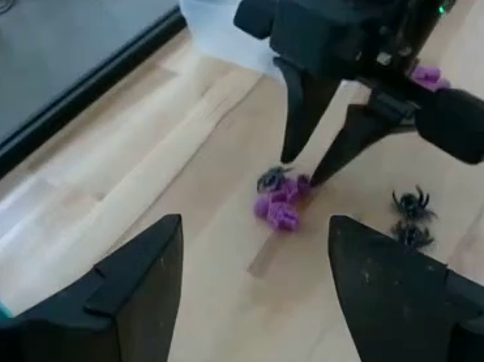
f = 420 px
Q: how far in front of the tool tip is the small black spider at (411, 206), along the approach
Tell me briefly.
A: Around 17.4cm to go.
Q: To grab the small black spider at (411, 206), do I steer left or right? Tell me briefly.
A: Looks like right.
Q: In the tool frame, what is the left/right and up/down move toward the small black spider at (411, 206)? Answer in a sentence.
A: You'd move 12.6cm right and 7.8cm down.
